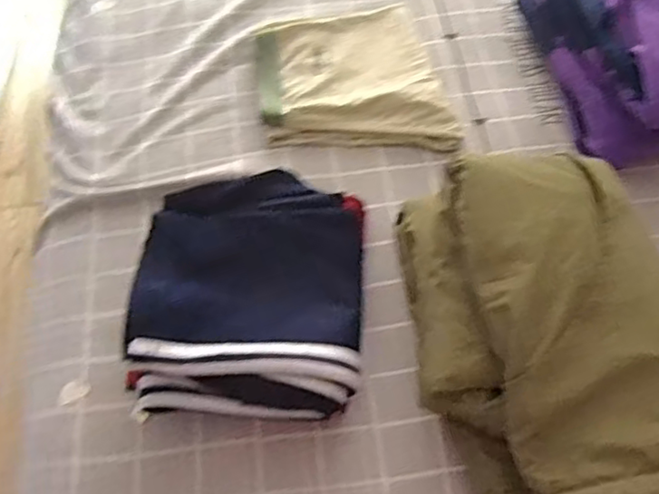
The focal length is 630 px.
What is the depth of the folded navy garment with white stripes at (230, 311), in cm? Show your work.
Endpoints: (274, 169), (274, 419)
Real size ~ 25.3 cm
Size in pixels = 419 - 169 = 250 px
Depth = focal length * real size / size in pixels = 630 * 25.3 / 250 = 63.8 cm
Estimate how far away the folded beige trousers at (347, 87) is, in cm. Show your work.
Endpoints: (256, 81), (441, 81)
Real size ~ 24.3 cm
Size in pixels = 441 - 256 = 185 px
Depth = focal length * real size / size in pixels = 630 * 24.3 / 185 = 82.8 cm
